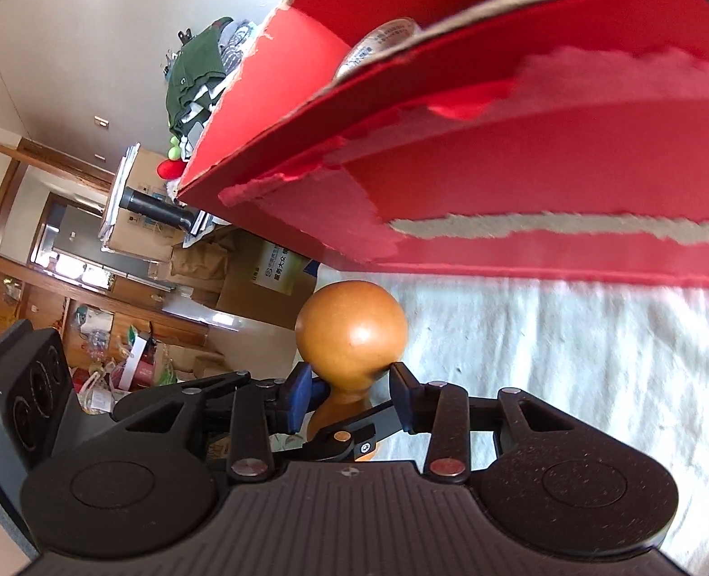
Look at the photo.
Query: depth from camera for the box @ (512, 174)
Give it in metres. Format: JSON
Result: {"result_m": 0.069}
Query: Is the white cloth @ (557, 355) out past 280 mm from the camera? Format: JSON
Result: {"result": false}
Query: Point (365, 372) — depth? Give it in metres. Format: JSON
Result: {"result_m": 0.133}
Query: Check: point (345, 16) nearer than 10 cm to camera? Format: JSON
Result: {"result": false}
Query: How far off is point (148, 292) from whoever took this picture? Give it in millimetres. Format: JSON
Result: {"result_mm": 3213}
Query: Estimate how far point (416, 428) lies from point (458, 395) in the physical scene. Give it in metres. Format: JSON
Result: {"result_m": 0.017}
